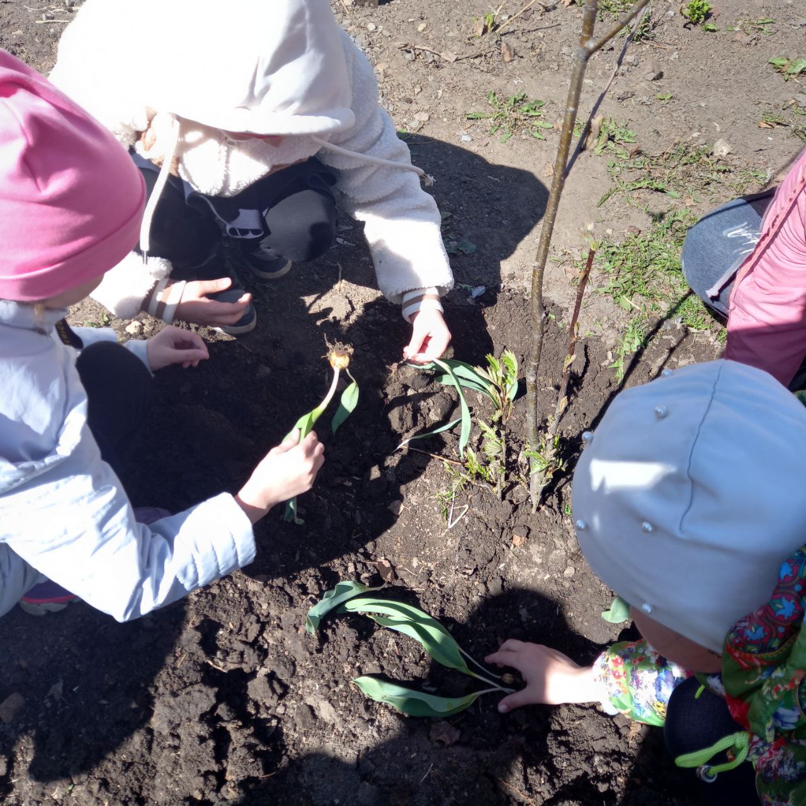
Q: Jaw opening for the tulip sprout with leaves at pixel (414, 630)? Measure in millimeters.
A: Roughly 116 millimeters.
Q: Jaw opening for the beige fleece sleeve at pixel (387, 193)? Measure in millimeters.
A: Roughly 106 millimeters.
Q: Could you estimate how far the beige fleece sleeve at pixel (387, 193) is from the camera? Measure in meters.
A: Looks like 1.389 meters.
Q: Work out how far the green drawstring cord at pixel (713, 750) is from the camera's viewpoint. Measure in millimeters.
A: It's 904 millimeters away.
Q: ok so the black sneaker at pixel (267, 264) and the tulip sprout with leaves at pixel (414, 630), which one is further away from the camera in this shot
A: Farther: the black sneaker
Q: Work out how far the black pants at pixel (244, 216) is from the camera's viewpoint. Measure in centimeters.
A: I'd estimate 141.6 centimeters.
